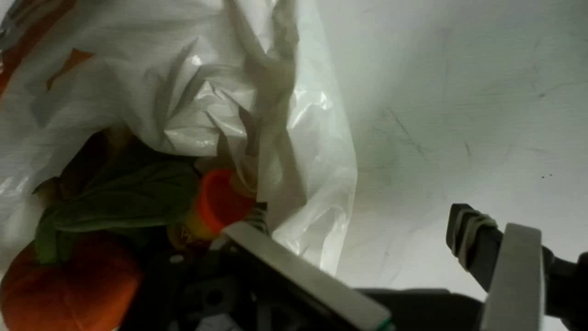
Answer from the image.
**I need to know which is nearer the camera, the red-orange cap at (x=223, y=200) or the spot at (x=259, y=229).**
the spot at (x=259, y=229)

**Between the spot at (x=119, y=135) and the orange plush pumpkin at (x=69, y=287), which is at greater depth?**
the spot at (x=119, y=135)

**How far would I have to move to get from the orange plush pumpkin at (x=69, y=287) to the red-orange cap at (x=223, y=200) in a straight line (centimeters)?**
10 cm

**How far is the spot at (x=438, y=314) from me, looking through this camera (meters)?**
0.09 m

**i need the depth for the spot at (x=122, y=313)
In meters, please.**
0.21 m

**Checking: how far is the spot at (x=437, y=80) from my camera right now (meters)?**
0.19 m

